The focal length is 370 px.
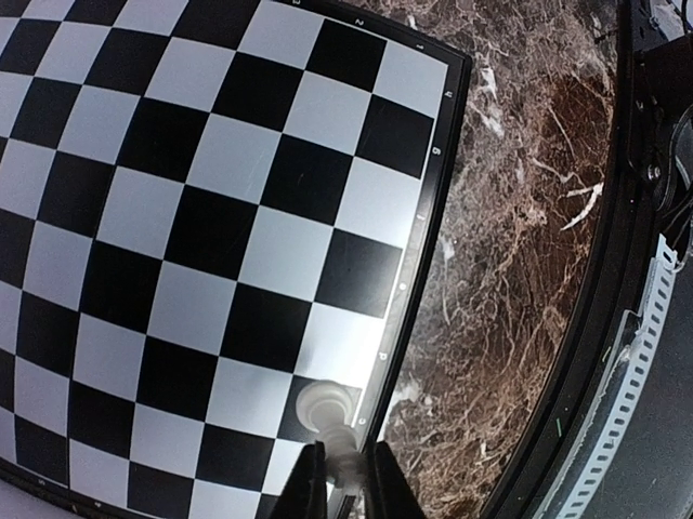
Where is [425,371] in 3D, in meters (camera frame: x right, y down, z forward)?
(0.045, 0.056, 0.180)

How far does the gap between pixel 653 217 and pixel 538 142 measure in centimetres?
14.1

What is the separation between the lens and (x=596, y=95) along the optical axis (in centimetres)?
20.5

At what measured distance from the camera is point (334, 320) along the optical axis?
15.2cm

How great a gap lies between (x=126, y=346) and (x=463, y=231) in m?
0.167

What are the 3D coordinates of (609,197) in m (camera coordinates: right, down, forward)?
(0.188, -0.044, 0.207)

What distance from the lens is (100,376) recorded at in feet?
0.430

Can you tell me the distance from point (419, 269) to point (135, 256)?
11.9 cm

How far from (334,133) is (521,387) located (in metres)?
0.176

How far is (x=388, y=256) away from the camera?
6.13 inches

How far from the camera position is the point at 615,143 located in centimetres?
21.0

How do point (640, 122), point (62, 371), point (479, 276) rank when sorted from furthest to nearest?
point (640, 122) → point (479, 276) → point (62, 371)

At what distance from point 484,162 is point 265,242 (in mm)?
123

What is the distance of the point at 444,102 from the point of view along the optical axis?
0.161 metres

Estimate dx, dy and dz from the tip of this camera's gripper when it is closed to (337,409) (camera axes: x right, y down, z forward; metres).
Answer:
(-0.002, -0.006, 0.021)

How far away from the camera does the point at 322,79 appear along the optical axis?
0.486 ft

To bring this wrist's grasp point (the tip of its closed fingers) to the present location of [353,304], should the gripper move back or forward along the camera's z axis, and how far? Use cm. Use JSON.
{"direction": "forward", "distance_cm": 6.1}

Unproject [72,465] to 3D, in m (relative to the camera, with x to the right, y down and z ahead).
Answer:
(-0.127, 0.098, 0.127)

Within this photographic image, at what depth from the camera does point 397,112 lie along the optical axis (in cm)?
15.6

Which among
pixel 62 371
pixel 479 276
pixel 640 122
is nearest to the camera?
pixel 62 371

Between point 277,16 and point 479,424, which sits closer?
point 277,16

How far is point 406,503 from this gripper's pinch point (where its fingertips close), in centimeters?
3.2

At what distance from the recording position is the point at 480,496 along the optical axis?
192 mm

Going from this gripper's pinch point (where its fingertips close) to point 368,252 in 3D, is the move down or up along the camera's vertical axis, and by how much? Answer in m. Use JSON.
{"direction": "up", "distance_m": 0.057}

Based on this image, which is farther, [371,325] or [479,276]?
[479,276]

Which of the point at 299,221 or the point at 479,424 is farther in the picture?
the point at 479,424

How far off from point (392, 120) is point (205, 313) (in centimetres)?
11.4
